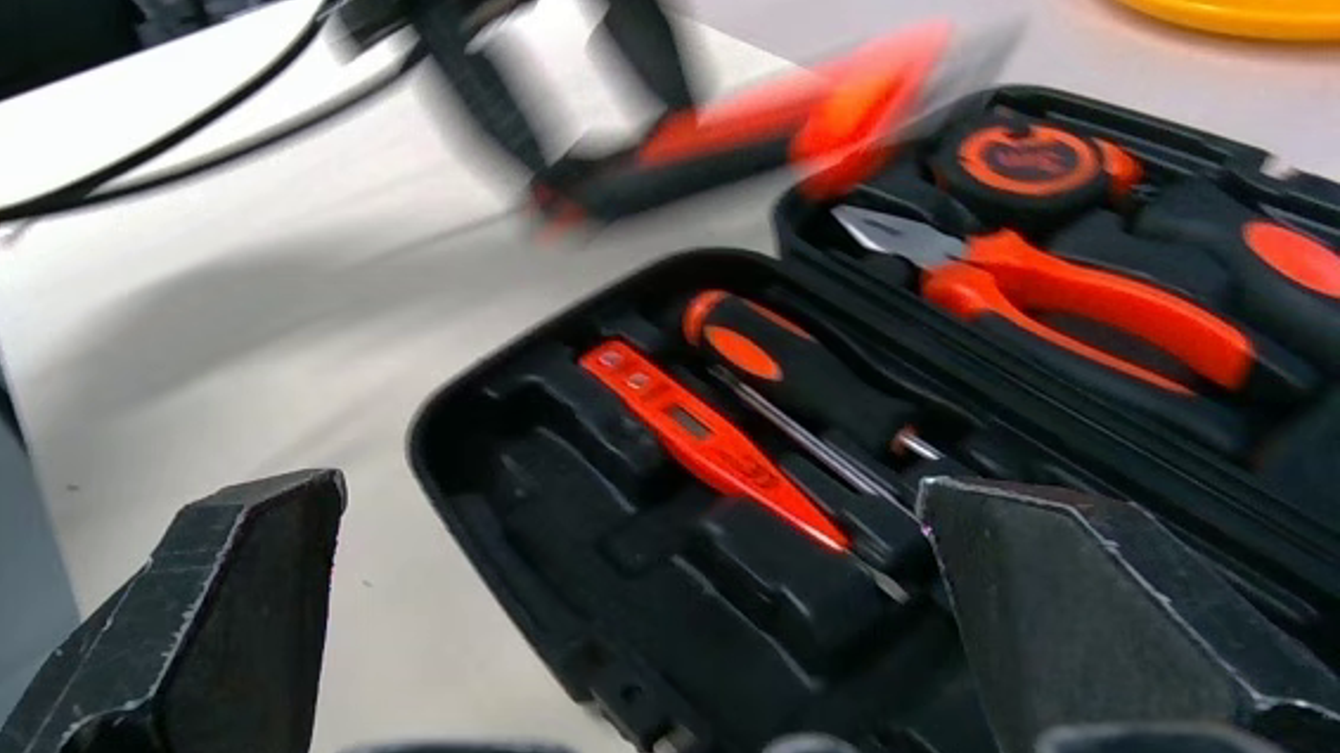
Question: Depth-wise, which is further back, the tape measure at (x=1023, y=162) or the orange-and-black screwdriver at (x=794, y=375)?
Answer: The tape measure.

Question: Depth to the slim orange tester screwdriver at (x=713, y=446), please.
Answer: ~255 millimetres.

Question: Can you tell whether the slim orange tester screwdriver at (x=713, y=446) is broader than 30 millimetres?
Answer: No.

